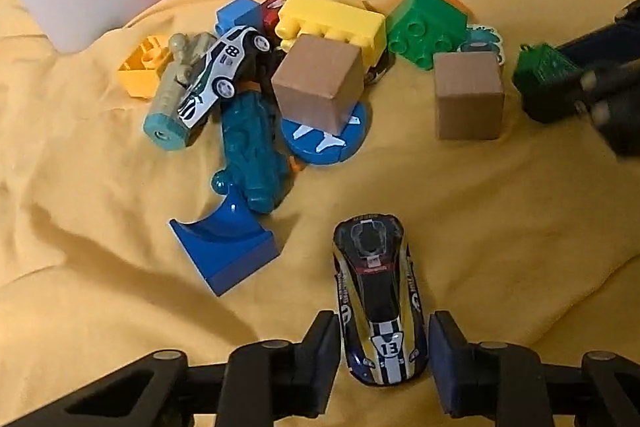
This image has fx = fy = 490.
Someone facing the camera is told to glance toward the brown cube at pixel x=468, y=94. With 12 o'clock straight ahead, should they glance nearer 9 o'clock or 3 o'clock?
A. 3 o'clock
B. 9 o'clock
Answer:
B.
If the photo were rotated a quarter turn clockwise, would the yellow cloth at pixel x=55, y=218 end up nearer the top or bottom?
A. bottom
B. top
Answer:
B.
